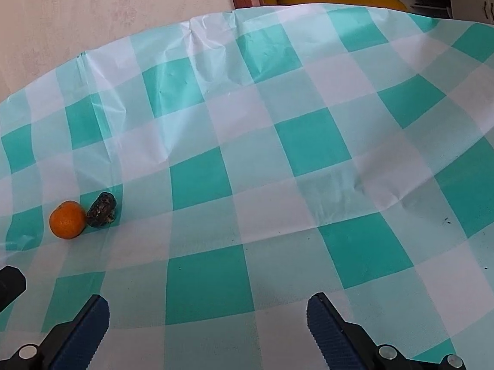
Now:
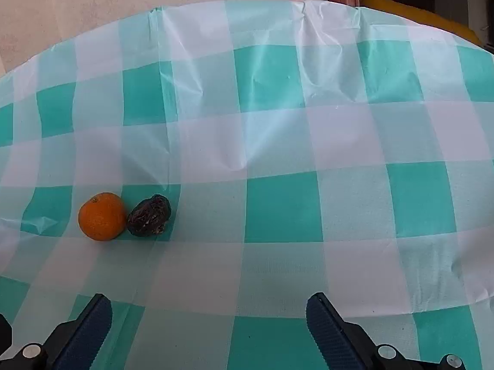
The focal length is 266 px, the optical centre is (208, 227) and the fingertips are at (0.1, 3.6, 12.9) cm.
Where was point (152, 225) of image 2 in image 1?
[103, 214]
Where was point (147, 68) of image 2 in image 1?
[82, 101]
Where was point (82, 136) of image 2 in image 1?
[43, 164]
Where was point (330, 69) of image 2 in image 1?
[218, 66]
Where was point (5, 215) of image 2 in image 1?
out of view
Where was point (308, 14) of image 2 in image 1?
[193, 29]
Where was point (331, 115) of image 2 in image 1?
[225, 101]
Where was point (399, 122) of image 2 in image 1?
[282, 89]
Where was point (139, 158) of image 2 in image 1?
[89, 171]
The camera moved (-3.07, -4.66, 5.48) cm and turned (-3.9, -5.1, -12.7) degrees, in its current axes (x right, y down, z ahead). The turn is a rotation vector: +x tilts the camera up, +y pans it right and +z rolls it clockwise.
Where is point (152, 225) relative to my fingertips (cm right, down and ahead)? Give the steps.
In image 1: (103, 214)
Lens distortion: small
Corrected for the turn = (103, 214) rotated by (3.9, 5.1, 12.7) degrees = (136, 177)
Shift in y = 177 - 225 = -48 px
Pixels from centre = 177 - 227 = -50 px
Depth = (focal length * move down - pixels from centre * move ahead) / shift = (266 * (-4.66) - (-50) * 5.48) / (-48) = (-1239.56 - (-274)) / (-48) = -965.56 / (-48) = 20.1 cm
Right of the camera = (x - centre x) * depth / focal length = (152 - 208) * 20.1 / 266 = -4.2 cm
Down from the camera = (y - centre y) * depth / focal length = (225 - 227) * 20.1 / 266 = -0.2 cm
From the fingertips = (right, down, depth) - fingertips = (-4.2, -0.2, 20.1) - (0.1, 3.6, 12.9) = (-4.3, -3.8, 7.2) cm
Would closing now pinch that exact spot? no
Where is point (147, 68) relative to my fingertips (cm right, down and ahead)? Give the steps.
In image 1: (82, 101)
Lens distortion: too large to triangulate
Depth: about 20.3 cm
Right of the camera: about -5.4 cm
Down from the camera: about -14.3 cm
From the fingertips = (right, down, depth) - fingertips = (-5.4, -14.3, 20.3) - (0.1, 3.6, 12.9) = (-5.5, -17.9, 7.4) cm
Would closing now pinch that exact spot? no
